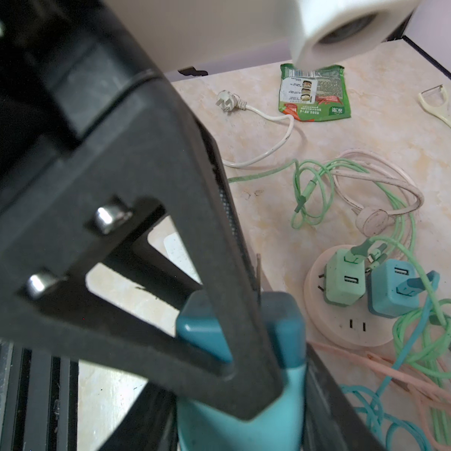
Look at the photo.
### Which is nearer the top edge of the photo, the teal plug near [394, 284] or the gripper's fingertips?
The teal plug near [394, 284]

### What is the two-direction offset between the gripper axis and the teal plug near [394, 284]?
Right 0.141 m, down 0.067 m

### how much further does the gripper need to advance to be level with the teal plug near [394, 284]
0.113 m

